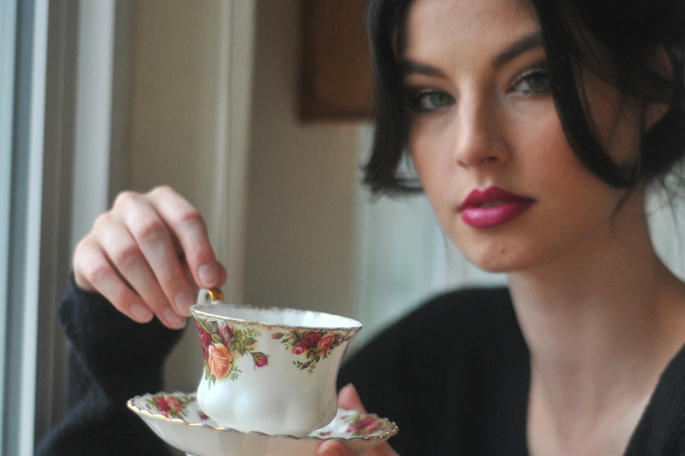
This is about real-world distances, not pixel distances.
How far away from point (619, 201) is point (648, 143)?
0.10 meters

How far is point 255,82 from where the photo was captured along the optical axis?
1084 millimetres

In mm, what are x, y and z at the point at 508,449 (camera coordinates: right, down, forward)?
(186, 248, 1051)

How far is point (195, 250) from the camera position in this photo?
741mm

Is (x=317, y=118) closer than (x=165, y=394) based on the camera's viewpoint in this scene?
No

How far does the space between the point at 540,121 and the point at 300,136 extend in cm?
45

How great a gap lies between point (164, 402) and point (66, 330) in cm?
22

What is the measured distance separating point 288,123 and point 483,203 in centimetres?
40

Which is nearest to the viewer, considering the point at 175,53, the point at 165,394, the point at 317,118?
the point at 165,394

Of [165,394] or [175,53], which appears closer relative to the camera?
[165,394]

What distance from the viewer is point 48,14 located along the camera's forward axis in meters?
0.88

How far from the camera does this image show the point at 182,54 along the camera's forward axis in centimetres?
97

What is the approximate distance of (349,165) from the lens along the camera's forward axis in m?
1.32

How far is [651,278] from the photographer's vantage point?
3.12 ft

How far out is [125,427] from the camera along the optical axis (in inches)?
33.8

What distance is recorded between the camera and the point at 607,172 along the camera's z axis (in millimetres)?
832

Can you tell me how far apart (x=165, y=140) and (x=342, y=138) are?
0.37 meters

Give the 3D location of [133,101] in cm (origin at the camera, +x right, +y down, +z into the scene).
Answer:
(-20, -12, 95)

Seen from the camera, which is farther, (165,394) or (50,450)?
(50,450)

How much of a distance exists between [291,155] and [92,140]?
33 centimetres

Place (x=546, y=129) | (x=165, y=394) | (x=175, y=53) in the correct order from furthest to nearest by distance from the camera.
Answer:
(x=175, y=53), (x=546, y=129), (x=165, y=394)

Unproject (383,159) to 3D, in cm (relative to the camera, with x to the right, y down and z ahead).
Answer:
(4, -7, 96)

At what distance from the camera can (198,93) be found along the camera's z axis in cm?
98
